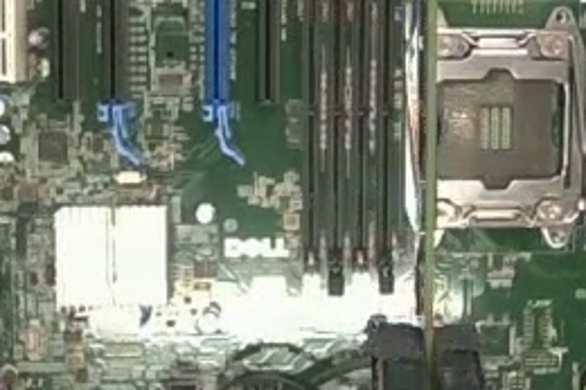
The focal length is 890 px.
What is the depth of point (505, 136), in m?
0.376
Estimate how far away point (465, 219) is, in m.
0.374
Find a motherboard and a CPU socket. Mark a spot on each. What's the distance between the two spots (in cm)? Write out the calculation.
Motherboard: pixel (246, 19), depth ≈ 36.6 cm
CPU socket: pixel (512, 152), depth ≈ 37.6 cm
Difference across the image ≈ 12.4 cm
Depth difference = 37.6 − 36.6 = 1.0 cm
Distance = √(difference across the image² + depth difference²) = √(12.4² + 1.0²) = 12.4 cm
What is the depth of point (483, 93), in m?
0.373
